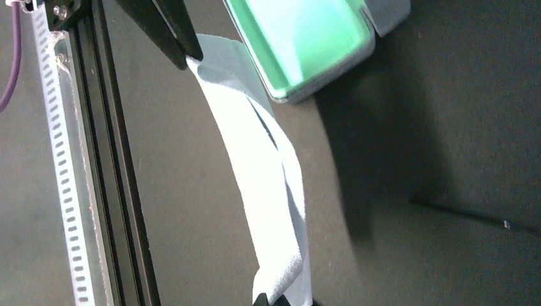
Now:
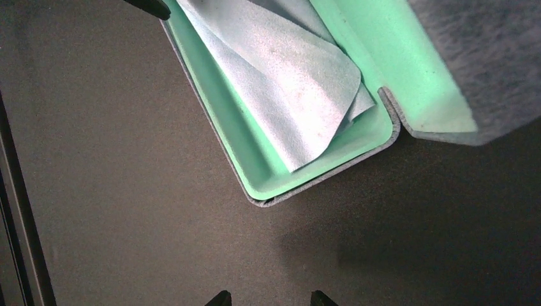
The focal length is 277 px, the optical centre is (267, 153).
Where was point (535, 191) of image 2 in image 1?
[480, 81]
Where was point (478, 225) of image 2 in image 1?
[436, 112]
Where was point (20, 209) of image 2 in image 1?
[119, 130]
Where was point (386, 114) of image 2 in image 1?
[363, 27]
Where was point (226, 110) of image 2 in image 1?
[256, 40]
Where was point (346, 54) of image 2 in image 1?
out of view
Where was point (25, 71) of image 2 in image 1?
[127, 33]
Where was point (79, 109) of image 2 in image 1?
[160, 55]
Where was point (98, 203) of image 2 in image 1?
[170, 121]
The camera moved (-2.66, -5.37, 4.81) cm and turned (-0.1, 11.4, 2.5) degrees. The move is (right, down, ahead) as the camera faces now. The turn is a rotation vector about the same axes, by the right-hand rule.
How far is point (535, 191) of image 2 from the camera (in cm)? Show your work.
Same point in image 1: (480, 81)
Lens distortion: small
Corrected for the turn = (480, 81) rotated by (0.1, -11.4, -2.5) degrees = (400, 82)
Disparity in x = 400 - 535 = -135 px
Pixels from centre = 400 - 267 = 133 px
Depth = (focal length · move right - pixels from centre · move ahead) / disparity = (277 · (-2.66) - 133 · 4.81) / (-135) = (-736.82 - 639.73) / (-135) = -1376.55 / (-135) = 10.2 cm
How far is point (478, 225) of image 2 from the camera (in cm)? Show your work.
Same point in image 1: (436, 112)
Lens distortion: small
Corrected for the turn = (436, 112) rotated by (0.1, -11.4, -2.5) degrees = (366, 110)
Disparity in y = 110 - 225 = -115 px
Pixels from centre = 110 - 153 = -43 px
Depth = (focal length · move down - pixels from centre · move ahead) / disparity = (277 · (-5.37) - (-43) · 4.81) / (-115) = (-1487.49 - (-206.83)) / (-115) = -1280.66 / (-115) = 11.1 cm
